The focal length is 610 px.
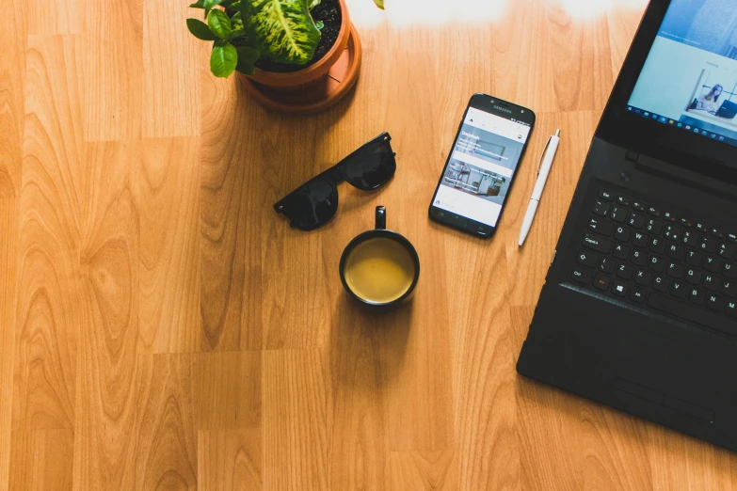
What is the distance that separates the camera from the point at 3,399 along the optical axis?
74 cm

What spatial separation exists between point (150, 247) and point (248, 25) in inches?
12.3

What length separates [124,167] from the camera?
2.52 ft

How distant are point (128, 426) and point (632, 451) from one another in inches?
23.3

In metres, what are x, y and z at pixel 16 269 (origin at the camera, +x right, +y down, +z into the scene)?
(-0.44, 0.03, 0.76)

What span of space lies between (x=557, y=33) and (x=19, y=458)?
0.84m

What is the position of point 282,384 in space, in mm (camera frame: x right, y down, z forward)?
(-101, 164, 721)

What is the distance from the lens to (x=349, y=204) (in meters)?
0.75

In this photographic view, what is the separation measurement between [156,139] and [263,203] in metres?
0.16

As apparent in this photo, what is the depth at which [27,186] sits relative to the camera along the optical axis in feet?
2.53

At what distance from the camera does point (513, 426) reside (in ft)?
2.33

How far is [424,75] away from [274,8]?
0.83 feet

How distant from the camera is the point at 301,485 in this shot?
71 centimetres

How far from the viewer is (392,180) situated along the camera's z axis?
752 millimetres

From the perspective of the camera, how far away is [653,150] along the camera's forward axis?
710mm

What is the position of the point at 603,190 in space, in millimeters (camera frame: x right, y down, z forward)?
(276, -65, 714)

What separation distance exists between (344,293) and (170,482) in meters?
0.30

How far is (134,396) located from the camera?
73 centimetres
